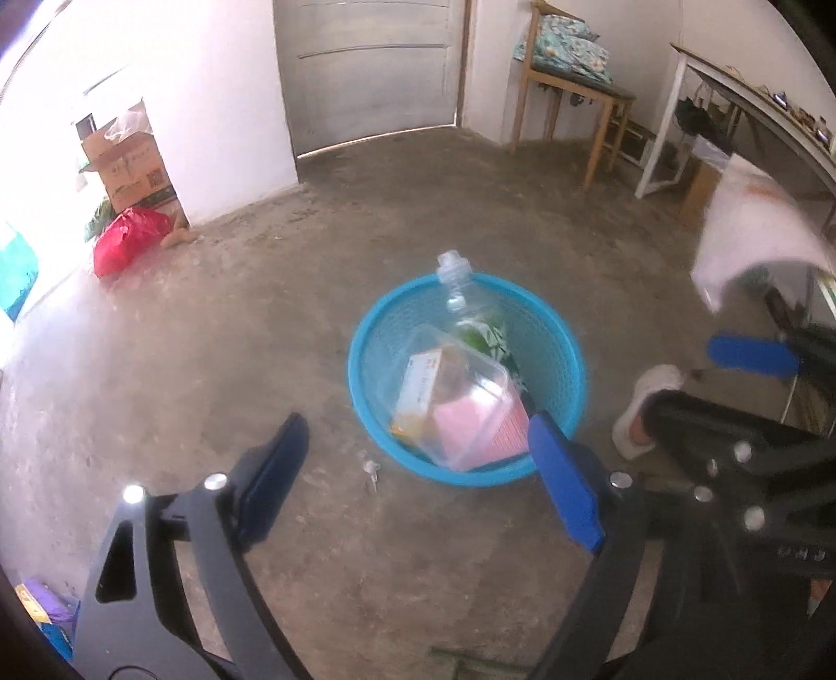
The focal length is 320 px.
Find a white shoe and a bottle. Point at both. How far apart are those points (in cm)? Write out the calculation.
White shoe: at (663, 376), depth ≈ 50.0 cm
Bottle: at (477, 322), depth ≈ 34.1 cm
Offset across the image ≈ 43.3 cm
Depth offset = 50.0 - 34.1 = 15.9 cm
Total distance = sqrt(offset across the image^2 + depth offset^2) = sqrt(43.3^2 + 15.9^2) = 46.1 cm
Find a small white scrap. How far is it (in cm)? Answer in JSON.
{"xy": [370, 466], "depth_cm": 45.7}
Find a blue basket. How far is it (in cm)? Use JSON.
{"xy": [547, 352], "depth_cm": 37.8}
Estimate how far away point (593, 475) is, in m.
0.082
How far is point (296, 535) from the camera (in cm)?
38.7
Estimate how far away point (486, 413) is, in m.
0.324
